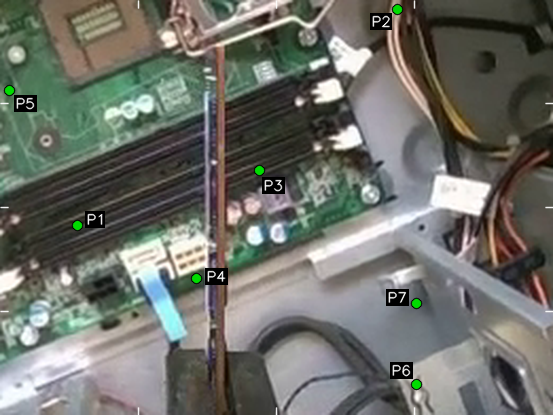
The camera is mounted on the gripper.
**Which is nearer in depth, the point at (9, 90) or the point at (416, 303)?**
the point at (9, 90)

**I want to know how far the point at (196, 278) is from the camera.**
about 35.8 centimeters

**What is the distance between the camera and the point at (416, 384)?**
about 33.7 centimeters

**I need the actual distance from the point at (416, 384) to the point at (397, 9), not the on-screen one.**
about 14.8 centimeters

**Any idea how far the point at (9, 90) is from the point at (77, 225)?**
about 6.3 centimeters

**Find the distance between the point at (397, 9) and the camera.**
about 34.6 centimeters

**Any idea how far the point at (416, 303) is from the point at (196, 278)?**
about 10.2 centimeters

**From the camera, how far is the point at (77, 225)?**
about 34.2 centimeters

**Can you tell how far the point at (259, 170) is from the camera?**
about 35.1 centimeters

